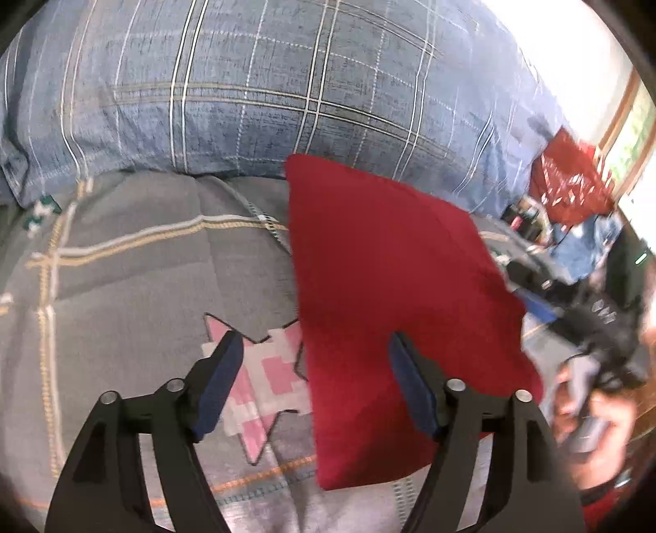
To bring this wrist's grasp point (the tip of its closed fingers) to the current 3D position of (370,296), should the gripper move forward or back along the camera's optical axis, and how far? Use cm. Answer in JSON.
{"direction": "forward", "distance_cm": 3.1}

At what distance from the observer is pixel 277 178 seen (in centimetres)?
31.6

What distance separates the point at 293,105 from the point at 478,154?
1.124ft

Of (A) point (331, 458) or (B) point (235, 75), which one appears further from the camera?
(B) point (235, 75)

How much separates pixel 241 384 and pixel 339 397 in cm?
5.9

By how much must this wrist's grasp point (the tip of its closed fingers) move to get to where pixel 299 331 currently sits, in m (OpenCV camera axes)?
(-0.012, 0.010, 0.041)

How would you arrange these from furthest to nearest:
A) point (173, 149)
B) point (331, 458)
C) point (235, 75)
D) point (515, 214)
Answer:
1. point (515, 214)
2. point (173, 149)
3. point (235, 75)
4. point (331, 458)

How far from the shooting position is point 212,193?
24.4 centimetres

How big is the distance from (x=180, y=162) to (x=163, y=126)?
0.051 meters

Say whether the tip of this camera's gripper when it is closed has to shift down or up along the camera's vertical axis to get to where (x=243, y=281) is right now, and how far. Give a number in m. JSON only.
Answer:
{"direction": "up", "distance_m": 0.024}

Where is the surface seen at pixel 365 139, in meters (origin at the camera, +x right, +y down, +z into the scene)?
(0.066, -0.171, 0.301)

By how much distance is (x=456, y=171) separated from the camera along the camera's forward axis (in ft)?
1.218

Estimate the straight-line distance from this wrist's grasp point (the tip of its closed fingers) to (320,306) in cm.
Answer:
3.2

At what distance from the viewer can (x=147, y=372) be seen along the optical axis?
4.89 inches

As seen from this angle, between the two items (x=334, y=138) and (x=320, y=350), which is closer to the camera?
(x=320, y=350)

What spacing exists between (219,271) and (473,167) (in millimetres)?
451

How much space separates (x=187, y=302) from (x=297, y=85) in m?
0.254

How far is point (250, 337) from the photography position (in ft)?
0.523

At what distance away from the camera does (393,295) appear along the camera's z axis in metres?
0.162

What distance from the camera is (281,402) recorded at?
137 millimetres

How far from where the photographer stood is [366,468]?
0.103 metres

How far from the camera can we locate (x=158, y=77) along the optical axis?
0.169m

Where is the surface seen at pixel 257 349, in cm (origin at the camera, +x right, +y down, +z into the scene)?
(-3.9, 5.3, 15.6)

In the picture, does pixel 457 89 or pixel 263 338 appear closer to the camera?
pixel 263 338

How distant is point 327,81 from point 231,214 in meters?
0.196

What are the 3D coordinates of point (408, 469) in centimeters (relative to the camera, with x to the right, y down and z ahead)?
(5.1, 11.2, 9.9)

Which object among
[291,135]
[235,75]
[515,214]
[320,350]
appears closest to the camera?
[320,350]
